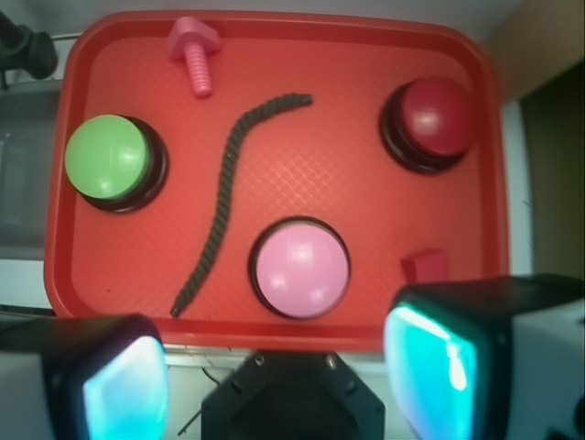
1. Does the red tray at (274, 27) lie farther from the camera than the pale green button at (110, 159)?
yes
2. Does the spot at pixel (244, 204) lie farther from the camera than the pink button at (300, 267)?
yes
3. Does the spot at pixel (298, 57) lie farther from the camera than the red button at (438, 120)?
yes
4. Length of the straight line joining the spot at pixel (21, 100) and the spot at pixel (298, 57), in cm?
~28.6 cm
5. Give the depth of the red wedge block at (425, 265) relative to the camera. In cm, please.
It's 25.0 cm away.
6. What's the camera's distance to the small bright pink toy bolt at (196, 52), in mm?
The depth is 258 mm.
